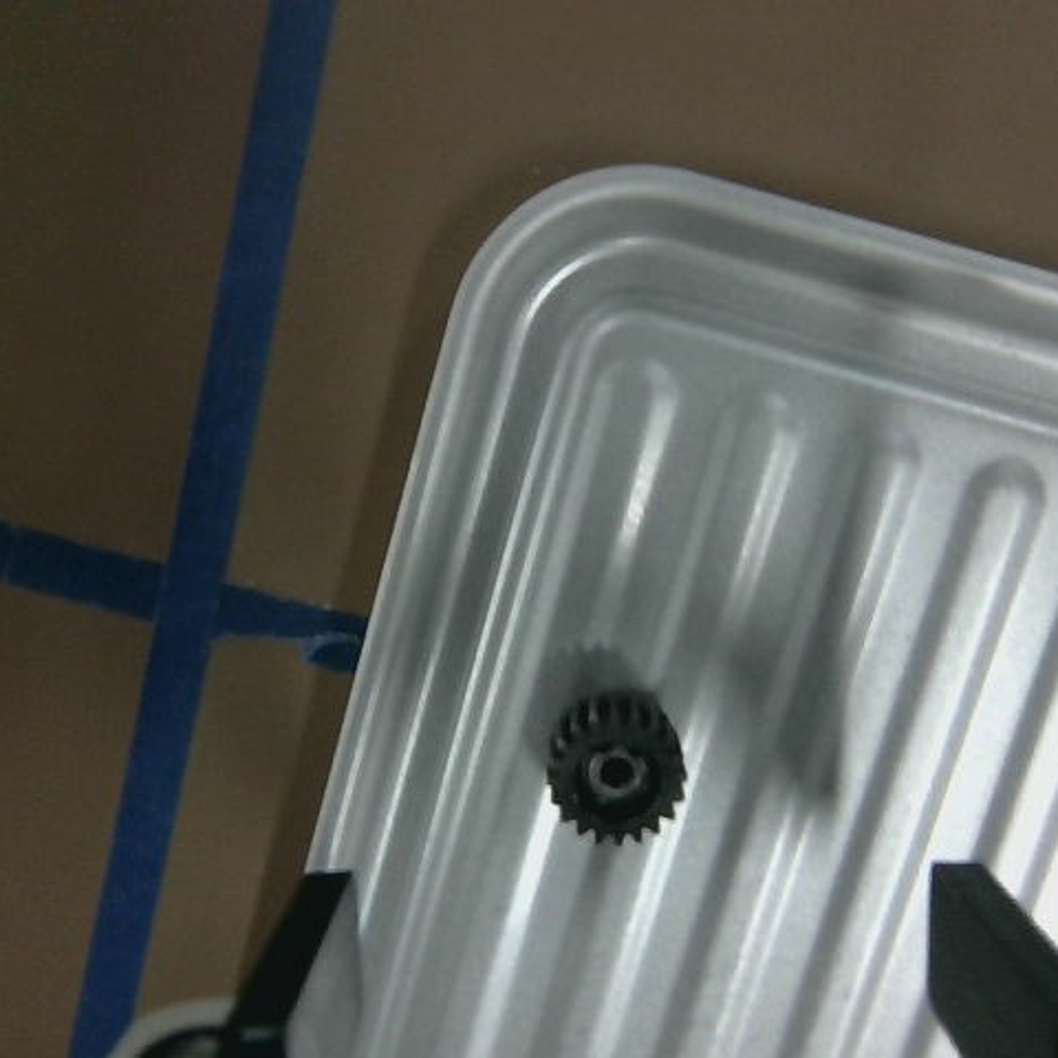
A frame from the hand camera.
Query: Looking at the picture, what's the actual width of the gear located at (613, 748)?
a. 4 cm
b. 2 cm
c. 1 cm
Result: b. 2 cm
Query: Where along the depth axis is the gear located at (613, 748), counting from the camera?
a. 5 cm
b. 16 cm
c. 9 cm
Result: b. 16 cm
